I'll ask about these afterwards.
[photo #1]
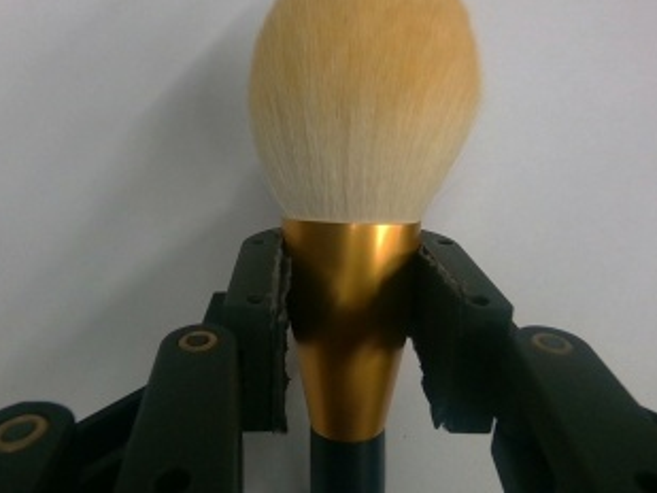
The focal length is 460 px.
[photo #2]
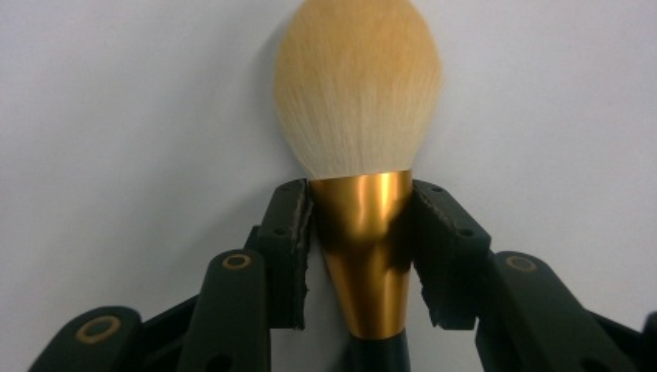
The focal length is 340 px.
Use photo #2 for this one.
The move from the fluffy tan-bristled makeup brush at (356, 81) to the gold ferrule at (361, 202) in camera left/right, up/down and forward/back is 2 millimeters right, 25 millimeters down and 8 millimeters forward.
